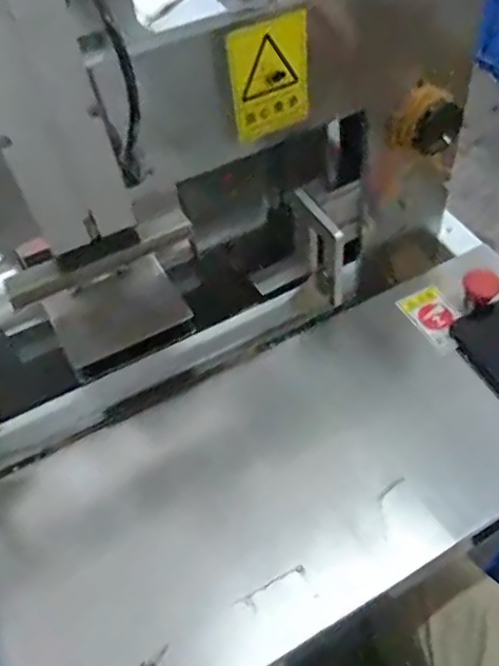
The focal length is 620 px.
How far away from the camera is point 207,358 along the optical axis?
0.69 m

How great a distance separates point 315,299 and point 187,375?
16.9 cm

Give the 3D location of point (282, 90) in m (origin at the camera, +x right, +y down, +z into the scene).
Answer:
(0.026, -0.179, 0.474)

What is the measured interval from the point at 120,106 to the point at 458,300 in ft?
1.41

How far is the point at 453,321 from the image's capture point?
2.066ft

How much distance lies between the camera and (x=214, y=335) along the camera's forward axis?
67.7 centimetres

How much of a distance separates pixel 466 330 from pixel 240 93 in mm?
326

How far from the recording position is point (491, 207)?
1.77 metres

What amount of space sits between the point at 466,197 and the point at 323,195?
1.32 m

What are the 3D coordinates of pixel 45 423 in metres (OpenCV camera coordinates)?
(-0.212, 0.095, 0.656)

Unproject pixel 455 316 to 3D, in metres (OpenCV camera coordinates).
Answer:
(0.215, -0.017, 0.632)

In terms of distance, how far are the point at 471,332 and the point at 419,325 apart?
0.174 feet

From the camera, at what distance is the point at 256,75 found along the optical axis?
45.9cm

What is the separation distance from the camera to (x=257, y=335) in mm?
667

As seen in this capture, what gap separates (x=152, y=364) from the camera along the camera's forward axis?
0.70 m

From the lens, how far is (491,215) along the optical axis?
1771 millimetres

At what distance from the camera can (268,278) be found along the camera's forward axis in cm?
63.1
